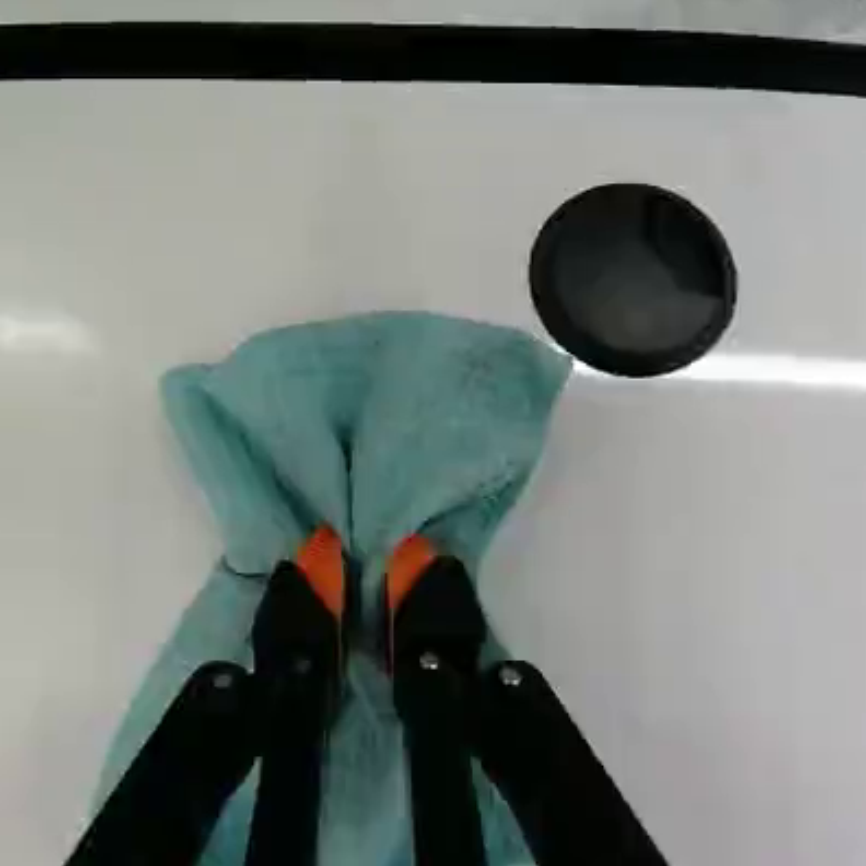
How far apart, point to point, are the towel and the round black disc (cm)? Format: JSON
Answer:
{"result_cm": 14.1}
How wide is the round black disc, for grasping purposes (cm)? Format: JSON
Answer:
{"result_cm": 9.1}
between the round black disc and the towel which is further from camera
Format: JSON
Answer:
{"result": "round black disc"}
